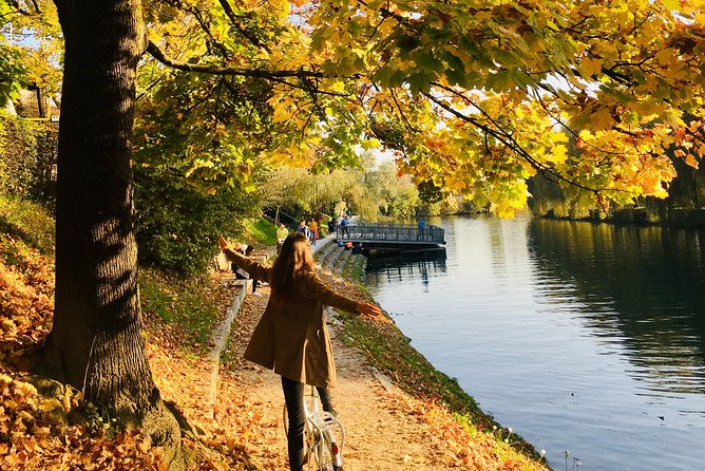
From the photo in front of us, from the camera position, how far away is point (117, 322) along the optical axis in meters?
4.04

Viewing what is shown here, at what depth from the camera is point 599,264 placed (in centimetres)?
3155

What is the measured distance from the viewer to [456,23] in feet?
8.79

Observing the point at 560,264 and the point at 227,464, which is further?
the point at 560,264

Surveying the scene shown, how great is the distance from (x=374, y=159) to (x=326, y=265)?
28.1 meters

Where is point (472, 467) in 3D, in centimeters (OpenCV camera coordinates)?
(123, 238, 583)

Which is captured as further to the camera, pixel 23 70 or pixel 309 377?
pixel 23 70

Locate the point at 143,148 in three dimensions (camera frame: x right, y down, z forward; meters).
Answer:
(-3.00, -1.25, 8.12)

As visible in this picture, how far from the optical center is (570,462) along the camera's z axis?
9.30 metres

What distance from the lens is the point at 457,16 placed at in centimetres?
264

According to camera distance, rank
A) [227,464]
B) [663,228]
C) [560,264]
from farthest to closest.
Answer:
[663,228]
[560,264]
[227,464]

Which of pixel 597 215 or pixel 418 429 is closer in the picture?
pixel 418 429

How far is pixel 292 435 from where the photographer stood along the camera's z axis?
407cm

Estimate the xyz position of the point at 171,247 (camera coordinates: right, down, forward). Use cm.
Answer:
(-420, 28, 1316)

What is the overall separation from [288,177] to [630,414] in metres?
29.2

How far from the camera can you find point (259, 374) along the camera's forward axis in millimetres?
8875

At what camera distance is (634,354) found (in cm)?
1569

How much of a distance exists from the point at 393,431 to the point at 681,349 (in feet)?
41.1

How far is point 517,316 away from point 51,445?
18.6 m

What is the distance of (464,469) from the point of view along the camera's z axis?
5703 millimetres

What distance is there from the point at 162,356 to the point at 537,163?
5.15m

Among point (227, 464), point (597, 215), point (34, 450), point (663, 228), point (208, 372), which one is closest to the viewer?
point (34, 450)

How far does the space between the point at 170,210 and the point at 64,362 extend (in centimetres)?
936
